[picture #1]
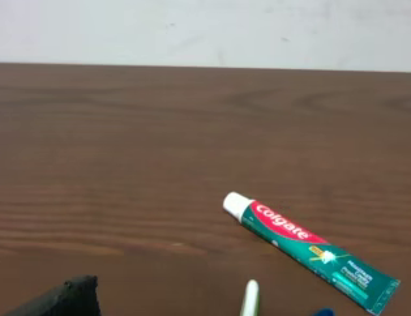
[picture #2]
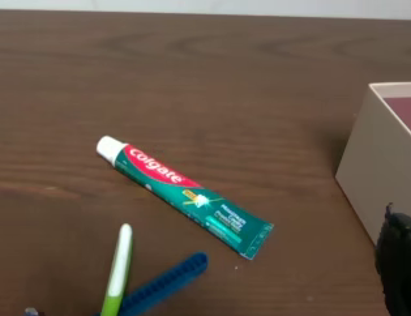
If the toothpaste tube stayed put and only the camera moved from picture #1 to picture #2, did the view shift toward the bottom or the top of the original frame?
the bottom
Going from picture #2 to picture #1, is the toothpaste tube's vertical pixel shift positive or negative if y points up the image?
negative
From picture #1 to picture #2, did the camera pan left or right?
right
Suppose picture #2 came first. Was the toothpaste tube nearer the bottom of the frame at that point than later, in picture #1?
no
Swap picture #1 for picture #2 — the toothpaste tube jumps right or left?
left
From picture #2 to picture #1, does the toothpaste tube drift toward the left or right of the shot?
right
